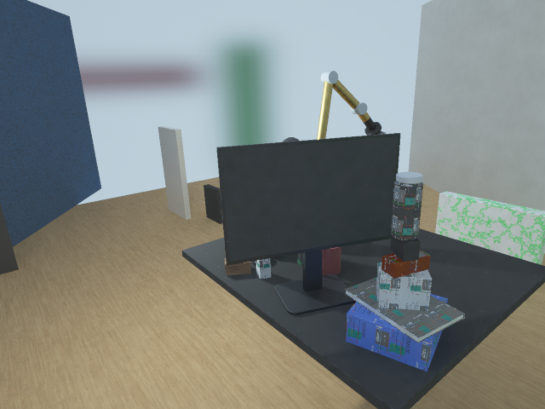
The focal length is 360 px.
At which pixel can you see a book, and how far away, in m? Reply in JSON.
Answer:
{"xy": [407, 319], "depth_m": 0.839}

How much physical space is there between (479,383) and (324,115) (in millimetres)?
1558

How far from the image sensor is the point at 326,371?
6.445 ft

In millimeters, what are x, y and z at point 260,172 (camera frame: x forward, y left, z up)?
(960, 33, 84)

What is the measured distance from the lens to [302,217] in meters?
1.03

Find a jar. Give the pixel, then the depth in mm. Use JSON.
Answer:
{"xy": [407, 205], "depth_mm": 803}

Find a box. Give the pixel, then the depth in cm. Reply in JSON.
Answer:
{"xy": [405, 249], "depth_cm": 83.0}

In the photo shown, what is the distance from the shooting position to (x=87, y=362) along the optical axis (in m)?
2.09

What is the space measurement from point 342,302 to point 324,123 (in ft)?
2.80

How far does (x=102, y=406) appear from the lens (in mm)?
1793

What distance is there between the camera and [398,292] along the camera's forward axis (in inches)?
34.02

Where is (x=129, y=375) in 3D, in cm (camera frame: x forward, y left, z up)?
(198.6, 78.2, -93.0)

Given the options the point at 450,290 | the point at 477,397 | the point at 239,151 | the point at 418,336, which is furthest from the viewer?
the point at 477,397

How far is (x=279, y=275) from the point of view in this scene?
1.25 m

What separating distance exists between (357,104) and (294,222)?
857 millimetres

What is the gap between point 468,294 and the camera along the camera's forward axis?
3.603 ft

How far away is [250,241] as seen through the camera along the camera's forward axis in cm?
101.0

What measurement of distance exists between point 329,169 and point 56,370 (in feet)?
6.54

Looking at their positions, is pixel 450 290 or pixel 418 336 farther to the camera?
pixel 450 290

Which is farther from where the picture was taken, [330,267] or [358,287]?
[330,267]
